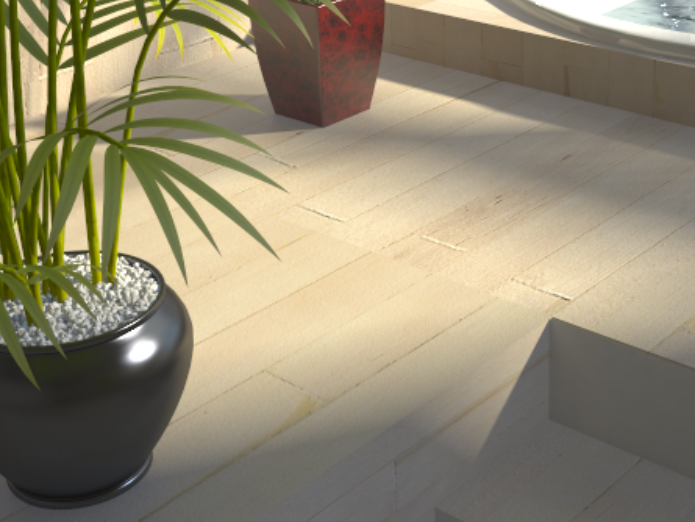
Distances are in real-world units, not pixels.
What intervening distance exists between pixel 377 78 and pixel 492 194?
0.69 meters

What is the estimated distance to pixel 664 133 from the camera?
269cm

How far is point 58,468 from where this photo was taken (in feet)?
5.37

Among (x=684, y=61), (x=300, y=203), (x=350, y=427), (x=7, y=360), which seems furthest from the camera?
(x=684, y=61)

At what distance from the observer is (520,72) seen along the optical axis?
2965 millimetres

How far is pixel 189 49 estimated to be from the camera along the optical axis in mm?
3221

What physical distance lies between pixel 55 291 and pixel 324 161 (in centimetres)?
102

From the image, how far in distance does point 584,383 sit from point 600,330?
89 millimetres

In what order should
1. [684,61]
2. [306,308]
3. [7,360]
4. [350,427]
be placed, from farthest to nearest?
[684,61]
[306,308]
[350,427]
[7,360]

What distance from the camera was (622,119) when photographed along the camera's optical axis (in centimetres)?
277

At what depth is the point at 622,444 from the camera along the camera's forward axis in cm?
205

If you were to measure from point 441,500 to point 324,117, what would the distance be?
1041 millimetres

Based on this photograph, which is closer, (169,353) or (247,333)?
(169,353)

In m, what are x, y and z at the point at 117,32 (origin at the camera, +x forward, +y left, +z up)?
(3.05, 0.51, 0.50)

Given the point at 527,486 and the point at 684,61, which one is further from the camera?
the point at 684,61

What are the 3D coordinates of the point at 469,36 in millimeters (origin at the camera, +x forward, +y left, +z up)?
(3028, -269, 495)

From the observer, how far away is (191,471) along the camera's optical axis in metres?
1.77

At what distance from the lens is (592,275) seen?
2167 millimetres

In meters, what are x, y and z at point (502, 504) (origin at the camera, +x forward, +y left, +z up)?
(1.95, -0.21, -0.33)

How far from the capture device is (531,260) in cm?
223

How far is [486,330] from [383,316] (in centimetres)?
16

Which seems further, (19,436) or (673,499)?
(673,499)

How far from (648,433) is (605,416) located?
0.07m
